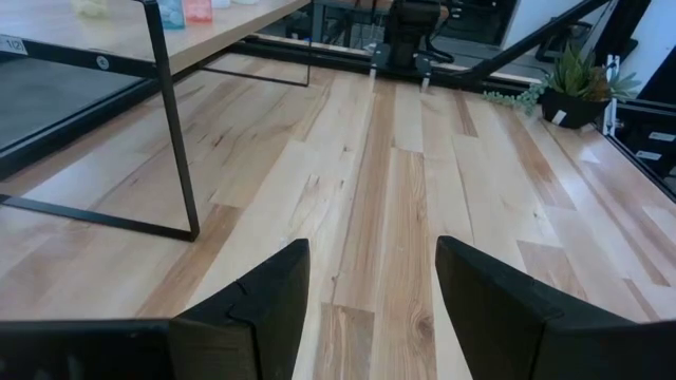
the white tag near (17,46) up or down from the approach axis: Up
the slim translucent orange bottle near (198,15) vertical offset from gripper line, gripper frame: Up 100 millimetres
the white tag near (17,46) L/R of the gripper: Left
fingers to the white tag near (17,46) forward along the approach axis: 128 millimetres
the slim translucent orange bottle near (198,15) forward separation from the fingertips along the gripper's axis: 227 millimetres
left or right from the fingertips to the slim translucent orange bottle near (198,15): Left
